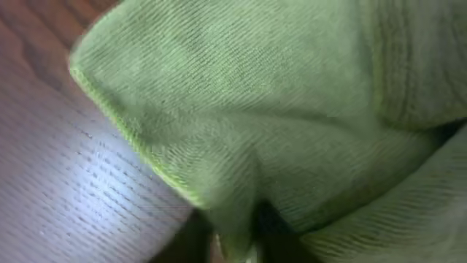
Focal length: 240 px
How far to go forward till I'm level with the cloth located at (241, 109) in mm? 33 mm.
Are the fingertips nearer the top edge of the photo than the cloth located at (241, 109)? No.
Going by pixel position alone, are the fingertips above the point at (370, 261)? Yes.
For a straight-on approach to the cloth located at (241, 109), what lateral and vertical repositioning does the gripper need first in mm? Right 5 mm / up 34 mm.
